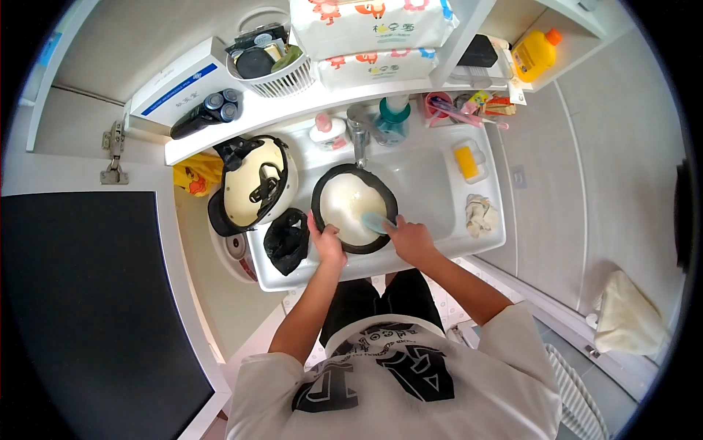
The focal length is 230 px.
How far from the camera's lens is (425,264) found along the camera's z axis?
45.4 centimetres

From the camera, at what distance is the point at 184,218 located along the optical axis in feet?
2.27

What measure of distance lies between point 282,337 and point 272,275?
0.944 feet

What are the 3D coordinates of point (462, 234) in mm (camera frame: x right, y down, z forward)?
(371, 62, 648)

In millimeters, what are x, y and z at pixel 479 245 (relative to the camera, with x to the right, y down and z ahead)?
(430, 96, 632)

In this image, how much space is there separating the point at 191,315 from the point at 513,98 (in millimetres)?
714

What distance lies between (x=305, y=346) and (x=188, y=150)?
17.88 inches

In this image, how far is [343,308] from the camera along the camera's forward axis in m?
0.72

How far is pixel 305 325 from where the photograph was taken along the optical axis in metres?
0.42

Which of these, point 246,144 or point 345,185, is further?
point 345,185

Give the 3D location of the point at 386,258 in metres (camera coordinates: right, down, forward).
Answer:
(0.103, 0.110, 0.561)

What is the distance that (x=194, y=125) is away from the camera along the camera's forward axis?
0.985 ft

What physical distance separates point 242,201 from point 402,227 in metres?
0.46

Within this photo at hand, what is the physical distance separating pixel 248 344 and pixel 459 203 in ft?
3.41

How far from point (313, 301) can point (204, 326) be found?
59.7 centimetres

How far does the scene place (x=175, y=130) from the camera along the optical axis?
0.30 m

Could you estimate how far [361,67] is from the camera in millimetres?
242

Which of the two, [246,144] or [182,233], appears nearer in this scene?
[246,144]

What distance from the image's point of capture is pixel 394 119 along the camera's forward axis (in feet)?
1.48

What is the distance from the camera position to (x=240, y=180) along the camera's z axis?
630 mm
